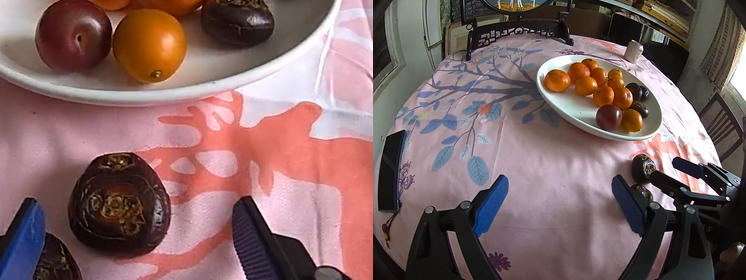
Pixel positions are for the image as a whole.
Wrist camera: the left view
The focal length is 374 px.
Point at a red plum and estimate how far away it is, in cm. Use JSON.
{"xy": [73, 34], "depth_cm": 17.8}
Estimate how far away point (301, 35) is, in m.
0.175
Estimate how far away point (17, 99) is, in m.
0.204
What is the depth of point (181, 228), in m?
0.154
